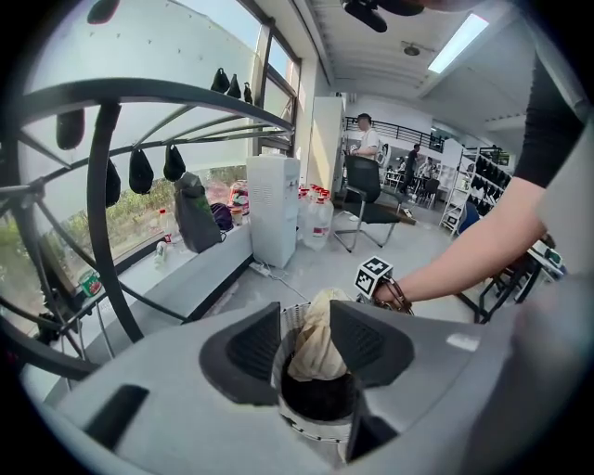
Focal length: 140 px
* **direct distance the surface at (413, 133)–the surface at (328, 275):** 7.91 m
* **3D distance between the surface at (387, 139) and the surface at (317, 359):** 7.96 m
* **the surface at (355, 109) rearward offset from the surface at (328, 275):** 3.97 m
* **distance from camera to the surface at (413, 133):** 4.59 m
